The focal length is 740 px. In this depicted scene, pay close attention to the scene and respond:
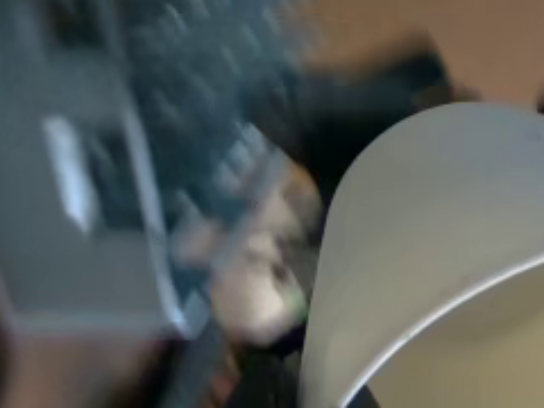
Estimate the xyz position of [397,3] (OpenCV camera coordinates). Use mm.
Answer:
(150, -240, 859)

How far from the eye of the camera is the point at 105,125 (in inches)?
13.99

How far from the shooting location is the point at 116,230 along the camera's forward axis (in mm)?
383

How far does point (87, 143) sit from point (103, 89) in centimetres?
3.1

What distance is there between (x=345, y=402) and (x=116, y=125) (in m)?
0.297

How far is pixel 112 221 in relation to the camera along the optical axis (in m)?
0.382

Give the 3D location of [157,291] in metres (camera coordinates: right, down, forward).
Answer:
(-0.061, 0.045, 0.399)

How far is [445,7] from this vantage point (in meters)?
0.851

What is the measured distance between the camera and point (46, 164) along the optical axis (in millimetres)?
372

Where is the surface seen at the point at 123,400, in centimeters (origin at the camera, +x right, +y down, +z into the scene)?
(-11.0, 14.4, 56.3)

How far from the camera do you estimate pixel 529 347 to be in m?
0.128

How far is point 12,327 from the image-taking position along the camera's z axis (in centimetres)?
43.1

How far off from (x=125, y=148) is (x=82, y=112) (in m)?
0.027

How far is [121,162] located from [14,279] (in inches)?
4.06

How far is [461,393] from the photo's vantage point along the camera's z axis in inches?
5.12

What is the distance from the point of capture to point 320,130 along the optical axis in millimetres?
262
